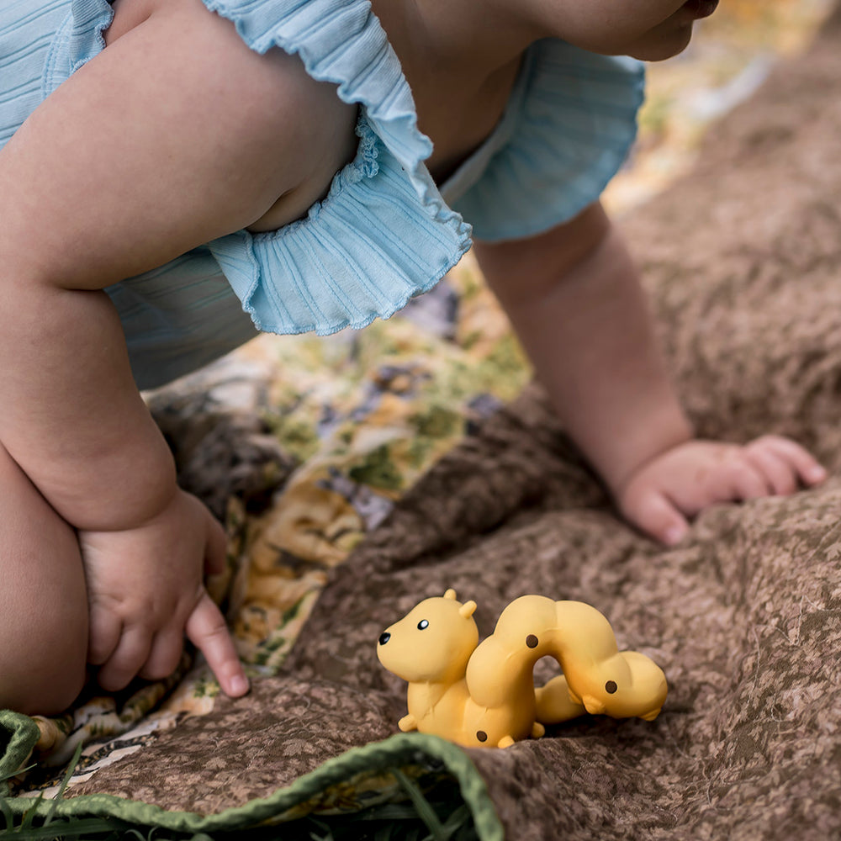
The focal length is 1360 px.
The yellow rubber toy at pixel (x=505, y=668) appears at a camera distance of 0.58 meters.
